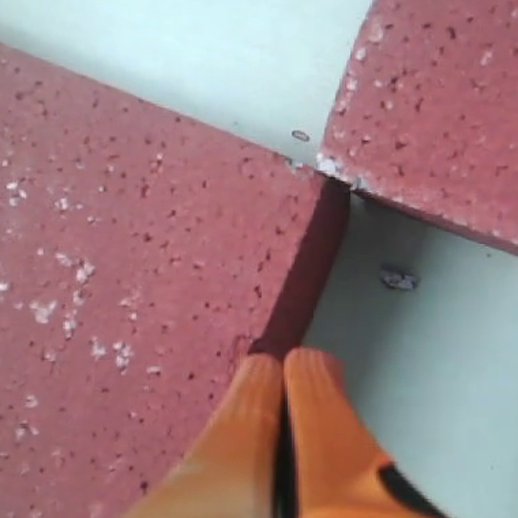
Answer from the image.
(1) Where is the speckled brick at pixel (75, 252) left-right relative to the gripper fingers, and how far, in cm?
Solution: left 5.4
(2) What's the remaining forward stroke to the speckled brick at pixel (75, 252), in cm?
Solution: 5.8
